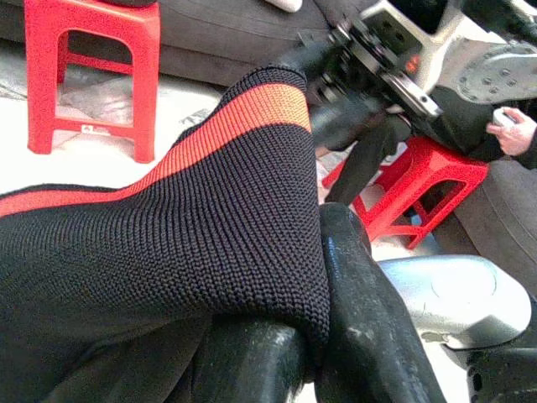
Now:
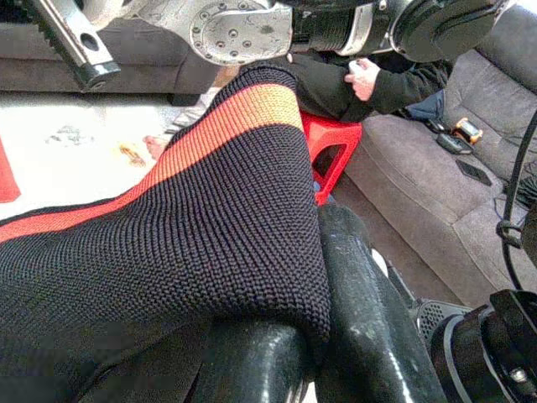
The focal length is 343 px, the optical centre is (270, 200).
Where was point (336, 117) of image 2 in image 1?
[463, 151]
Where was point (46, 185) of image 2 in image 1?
hidden
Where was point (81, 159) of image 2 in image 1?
hidden
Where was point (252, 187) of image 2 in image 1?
moved
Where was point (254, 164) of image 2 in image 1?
moved
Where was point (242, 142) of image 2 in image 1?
moved
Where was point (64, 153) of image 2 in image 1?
hidden
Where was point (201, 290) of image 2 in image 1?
on the gripper
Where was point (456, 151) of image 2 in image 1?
out of view
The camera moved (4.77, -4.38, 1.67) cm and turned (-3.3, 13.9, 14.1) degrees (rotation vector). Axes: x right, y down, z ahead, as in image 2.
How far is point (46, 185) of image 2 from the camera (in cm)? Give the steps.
Match in image 1: hidden, so can't triangulate
Depth by eye ~ 93.6 cm
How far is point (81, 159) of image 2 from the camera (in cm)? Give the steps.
Match in image 1: hidden, so can't triangulate
Depth by eye ~ 104.1 cm
